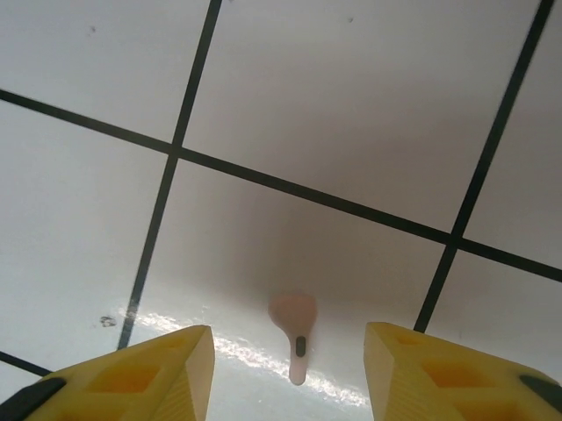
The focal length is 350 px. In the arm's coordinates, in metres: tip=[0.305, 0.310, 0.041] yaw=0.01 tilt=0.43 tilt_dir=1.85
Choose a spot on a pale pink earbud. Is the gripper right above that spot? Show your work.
Pale pink earbud: at (293, 311)
Spot straight below the gripper: (297, 308)
Gap right in the picture ≈ -0.002 m
Gap up in the picture ≈ -0.001 m
Picture right, in the arm's axes = (cos(yaw), sin(yaw)) = (cos(0.01), sin(0.01)) = (1.000, 0.010)
Picture up, in the arm's axes = (-sin(yaw), cos(yaw)) = (-0.010, 1.000)
Move = gap right × picture right + gap up × picture up = -0.002 × (1.000, 0.010) + (-0.001) × (-0.010, 1.000) = (-0.002, -0.001) m
New position = tip + move = (0.305, 0.310) + (-0.002, -0.001) = (0.303, 0.309) m
Length of the move = √((-0.002)² + (-0.001)²) = 0.002 m
Lined up (within 0.02 m)? 0.002 < 0.02, so yes
